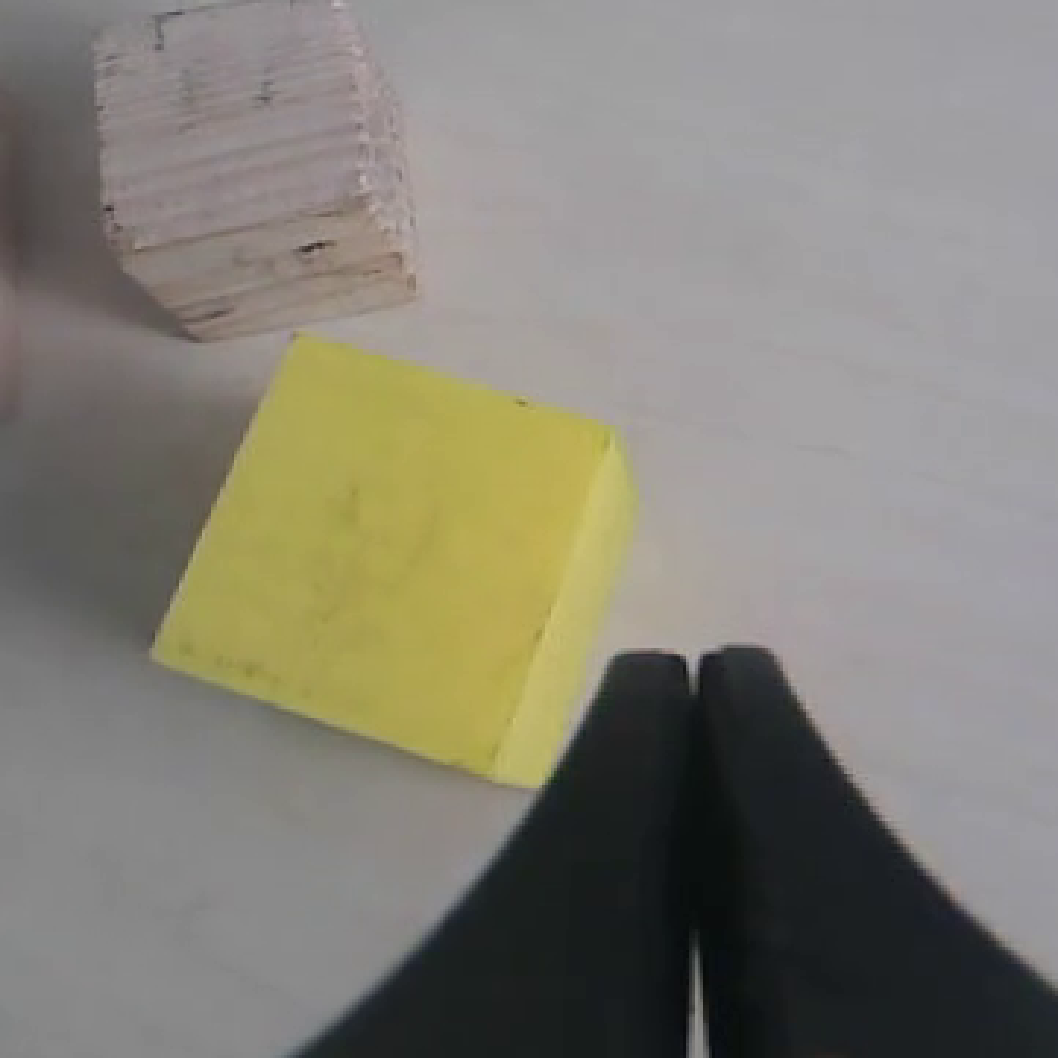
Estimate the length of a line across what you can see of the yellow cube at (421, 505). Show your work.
Real size ≈ 5.8 cm
Edges: (348, 727), (463, 382)
Size in pixels = √((463 − 348)² + (727 − 382)²) = 364 px
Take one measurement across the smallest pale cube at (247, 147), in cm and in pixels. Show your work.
Real size ≈ 6.7 cm
Edges: (223, 4), (279, 327)
Size in pixels = √((279 − 223)² + (327 − 4)²) = 328 px
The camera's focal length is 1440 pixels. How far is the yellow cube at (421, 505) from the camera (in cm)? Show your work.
Distance from the camera = focal length × real size / size in pixels = 1440 × 5.8 / 364 = 22.9 cm
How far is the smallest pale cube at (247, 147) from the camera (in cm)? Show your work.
Distance from the camera = focal length × real size / size in pixels = 1440 × 6.7 / 328 = 29.4 cm
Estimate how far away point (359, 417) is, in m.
0.244
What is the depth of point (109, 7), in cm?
34.2
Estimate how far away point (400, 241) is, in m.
0.294
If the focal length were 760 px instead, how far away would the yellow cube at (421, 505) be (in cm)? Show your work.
Distance from the camera = focal length × real size / size in pixels = 760 × 5.8 / 364 = 12.1 cm
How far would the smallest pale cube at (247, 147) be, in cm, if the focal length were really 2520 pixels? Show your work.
Distance from the camera = focal length × real size / size in pixels = 2520 × 6.7 / 328 = 51.5 cm
